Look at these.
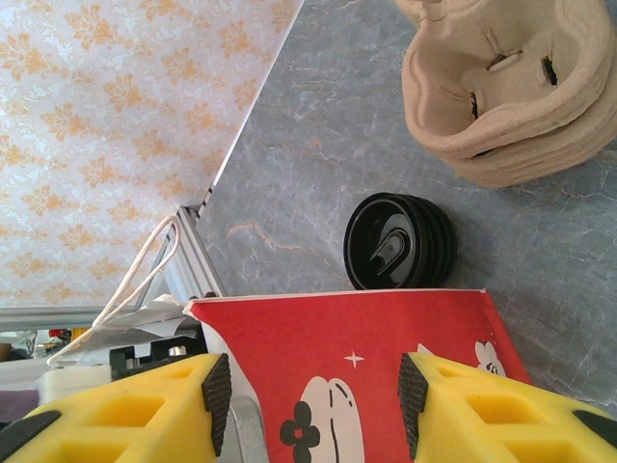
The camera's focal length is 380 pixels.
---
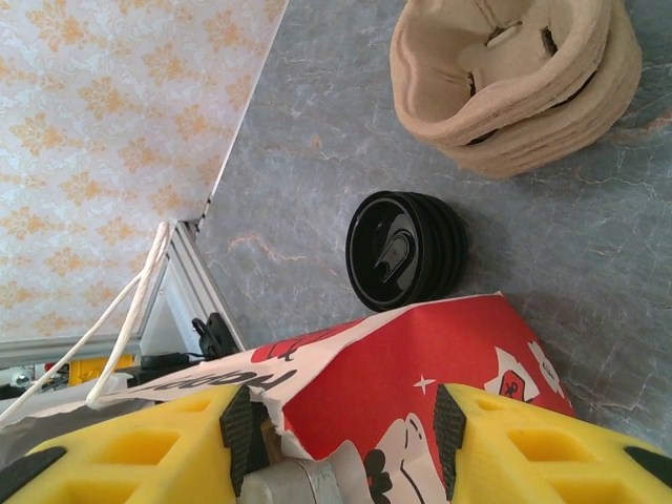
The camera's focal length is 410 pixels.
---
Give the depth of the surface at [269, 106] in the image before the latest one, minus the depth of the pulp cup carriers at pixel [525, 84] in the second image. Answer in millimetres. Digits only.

382

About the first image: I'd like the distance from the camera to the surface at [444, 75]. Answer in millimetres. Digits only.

247

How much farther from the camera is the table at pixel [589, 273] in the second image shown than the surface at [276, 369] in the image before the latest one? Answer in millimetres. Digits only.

109

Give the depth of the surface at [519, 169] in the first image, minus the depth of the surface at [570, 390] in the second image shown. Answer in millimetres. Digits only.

-36

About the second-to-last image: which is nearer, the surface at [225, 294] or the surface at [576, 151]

surface at [576, 151]

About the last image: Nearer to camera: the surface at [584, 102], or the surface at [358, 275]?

surface at [584, 102]

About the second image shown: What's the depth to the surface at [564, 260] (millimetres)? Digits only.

269

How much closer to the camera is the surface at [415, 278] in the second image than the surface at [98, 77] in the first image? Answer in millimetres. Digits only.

250

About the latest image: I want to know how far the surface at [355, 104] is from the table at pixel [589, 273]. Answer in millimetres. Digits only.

271

